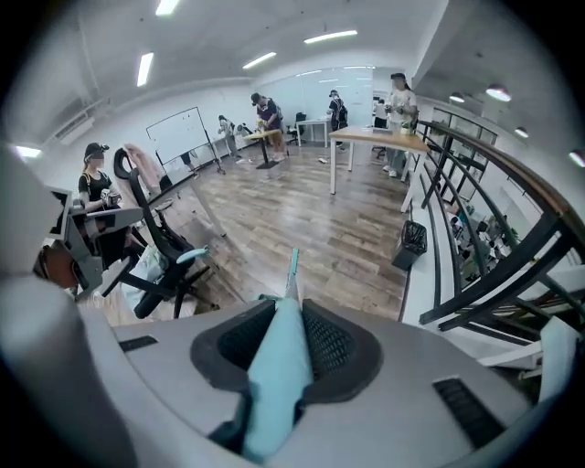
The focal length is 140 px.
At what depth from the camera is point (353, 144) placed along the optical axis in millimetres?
1938

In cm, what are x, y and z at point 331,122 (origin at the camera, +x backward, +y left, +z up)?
(-307.6, -111.5, 296.3)

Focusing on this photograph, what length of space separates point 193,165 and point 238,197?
10.166 ft

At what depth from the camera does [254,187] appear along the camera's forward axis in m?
2.274

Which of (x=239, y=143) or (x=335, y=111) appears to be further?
(x=239, y=143)

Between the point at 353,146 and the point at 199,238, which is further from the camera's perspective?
the point at 353,146

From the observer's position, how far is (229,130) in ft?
12.085

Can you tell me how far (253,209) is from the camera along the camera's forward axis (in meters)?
1.796

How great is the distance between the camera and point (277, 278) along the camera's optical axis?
107.1cm

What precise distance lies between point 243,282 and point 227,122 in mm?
4884

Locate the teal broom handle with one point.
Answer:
(276, 366)

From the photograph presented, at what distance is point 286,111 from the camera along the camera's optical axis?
13.885 feet

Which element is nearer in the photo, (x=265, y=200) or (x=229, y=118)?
(x=265, y=200)

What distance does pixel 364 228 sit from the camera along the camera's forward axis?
4.211 feet

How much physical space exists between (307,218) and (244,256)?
777 mm

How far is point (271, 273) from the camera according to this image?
1.105 meters

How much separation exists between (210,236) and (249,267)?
77.1 cm

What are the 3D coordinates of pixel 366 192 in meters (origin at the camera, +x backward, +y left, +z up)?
(-1.718, -1.043, 0.551)
